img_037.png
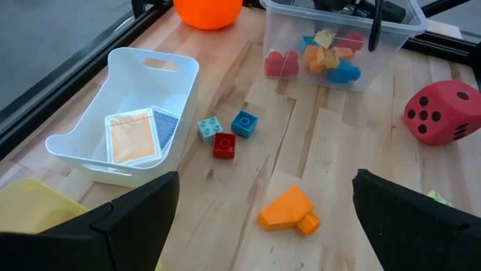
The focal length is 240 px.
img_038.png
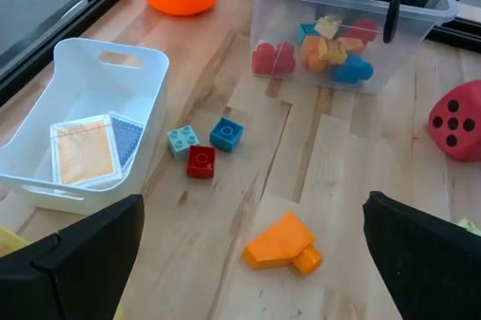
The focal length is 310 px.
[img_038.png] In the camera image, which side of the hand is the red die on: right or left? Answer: right
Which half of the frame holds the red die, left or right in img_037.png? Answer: right
